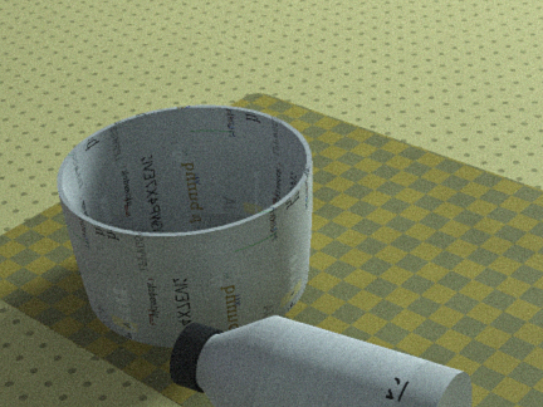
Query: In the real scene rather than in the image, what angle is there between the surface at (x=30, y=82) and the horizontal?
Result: ~0°
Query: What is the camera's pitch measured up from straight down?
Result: ~58°
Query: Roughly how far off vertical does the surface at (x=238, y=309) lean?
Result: ~6°
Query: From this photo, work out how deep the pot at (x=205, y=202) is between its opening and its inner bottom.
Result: ~6.8 cm
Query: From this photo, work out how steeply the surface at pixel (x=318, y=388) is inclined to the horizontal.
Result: ~38°
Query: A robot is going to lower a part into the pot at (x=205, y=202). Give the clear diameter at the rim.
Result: ~12.7 cm
